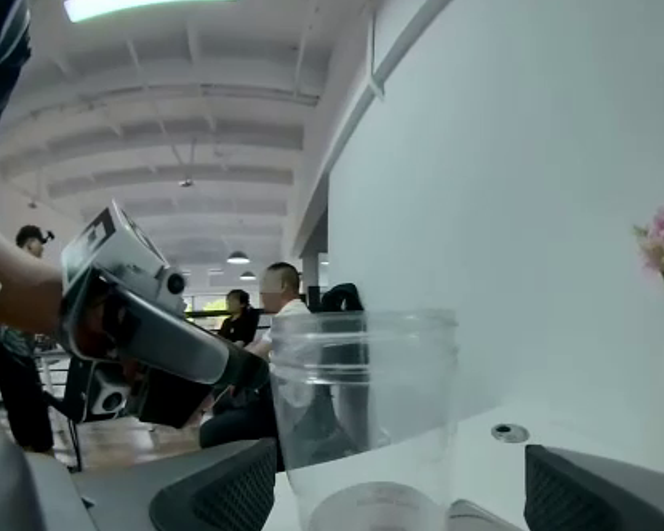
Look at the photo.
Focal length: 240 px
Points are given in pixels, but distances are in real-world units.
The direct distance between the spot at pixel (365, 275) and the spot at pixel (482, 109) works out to 0.832 m.
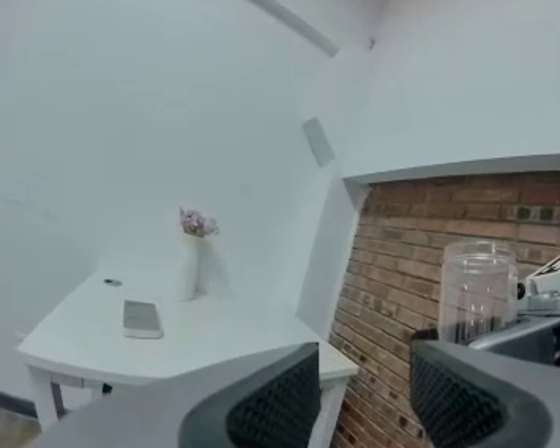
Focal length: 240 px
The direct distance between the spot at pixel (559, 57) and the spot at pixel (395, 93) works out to 0.657 m.
